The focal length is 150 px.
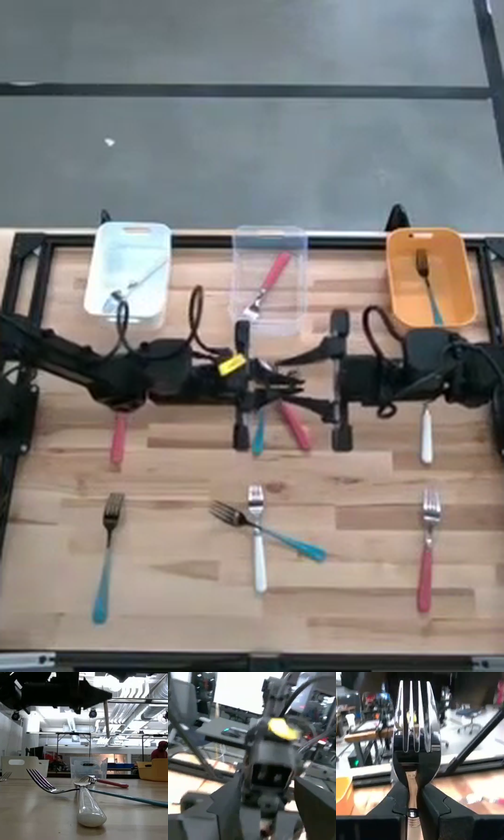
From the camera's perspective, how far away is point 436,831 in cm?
6.3

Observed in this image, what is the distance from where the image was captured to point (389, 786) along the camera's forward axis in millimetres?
513

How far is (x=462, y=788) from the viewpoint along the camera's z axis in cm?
47.3

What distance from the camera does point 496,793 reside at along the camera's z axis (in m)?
0.440

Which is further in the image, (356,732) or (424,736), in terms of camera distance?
(356,732)

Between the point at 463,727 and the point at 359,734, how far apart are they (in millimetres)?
3278

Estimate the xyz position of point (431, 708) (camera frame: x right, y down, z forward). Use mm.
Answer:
(6, -26, 86)

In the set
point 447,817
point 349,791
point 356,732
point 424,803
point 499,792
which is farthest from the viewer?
point 356,732

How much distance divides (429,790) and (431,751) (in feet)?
0.069

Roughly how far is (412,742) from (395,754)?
0.037 feet

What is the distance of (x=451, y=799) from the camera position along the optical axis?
0.073 meters

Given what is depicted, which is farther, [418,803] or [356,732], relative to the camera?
[356,732]

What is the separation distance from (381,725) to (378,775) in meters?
1.059

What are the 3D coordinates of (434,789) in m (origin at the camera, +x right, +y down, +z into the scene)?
(0.007, 0.018, 0.084)

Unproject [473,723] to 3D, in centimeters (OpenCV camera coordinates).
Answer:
(132.8, -82.2, 410.1)

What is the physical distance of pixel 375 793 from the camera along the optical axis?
48.0 centimetres

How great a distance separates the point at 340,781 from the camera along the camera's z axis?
1.384ft

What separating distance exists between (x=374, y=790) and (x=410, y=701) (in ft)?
1.507

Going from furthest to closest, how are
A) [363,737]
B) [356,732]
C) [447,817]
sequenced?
[356,732] > [363,737] > [447,817]

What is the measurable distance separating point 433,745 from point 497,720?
475 millimetres

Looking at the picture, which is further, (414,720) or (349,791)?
(349,791)

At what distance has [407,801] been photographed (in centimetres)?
7.1

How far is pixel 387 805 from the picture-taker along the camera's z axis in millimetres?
63
